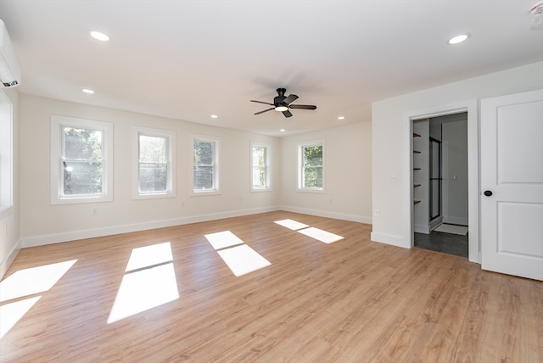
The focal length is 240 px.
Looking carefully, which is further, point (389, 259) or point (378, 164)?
point (378, 164)

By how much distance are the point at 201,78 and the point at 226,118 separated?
7.53 feet

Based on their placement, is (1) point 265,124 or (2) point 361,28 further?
(1) point 265,124

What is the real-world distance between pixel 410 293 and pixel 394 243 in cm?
179

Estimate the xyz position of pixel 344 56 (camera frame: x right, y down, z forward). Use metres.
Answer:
(0.81, -1.40, 2.71)

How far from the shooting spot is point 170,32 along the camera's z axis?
2.25m

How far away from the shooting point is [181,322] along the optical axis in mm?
2004

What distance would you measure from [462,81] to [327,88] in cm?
188

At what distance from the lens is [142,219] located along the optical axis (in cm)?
531

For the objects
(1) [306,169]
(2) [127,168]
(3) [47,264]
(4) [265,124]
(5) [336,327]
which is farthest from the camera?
(1) [306,169]

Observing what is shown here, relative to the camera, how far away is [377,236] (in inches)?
172

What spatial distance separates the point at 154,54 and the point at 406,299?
3661 millimetres

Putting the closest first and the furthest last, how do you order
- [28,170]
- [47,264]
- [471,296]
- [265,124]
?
[471,296] < [47,264] < [28,170] < [265,124]

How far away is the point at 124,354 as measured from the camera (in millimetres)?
1642

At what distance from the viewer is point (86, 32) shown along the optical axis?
226 centimetres

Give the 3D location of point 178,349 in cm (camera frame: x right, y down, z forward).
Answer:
(-65, 117, 170)

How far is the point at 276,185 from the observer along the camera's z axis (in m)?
8.23

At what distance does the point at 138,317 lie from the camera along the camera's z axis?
2.07m

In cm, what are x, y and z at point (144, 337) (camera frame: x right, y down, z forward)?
(-95, 117, 182)

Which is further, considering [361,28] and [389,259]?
[389,259]

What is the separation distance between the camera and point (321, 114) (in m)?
5.26

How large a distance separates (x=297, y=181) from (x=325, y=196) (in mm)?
1144

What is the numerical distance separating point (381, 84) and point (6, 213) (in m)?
5.44
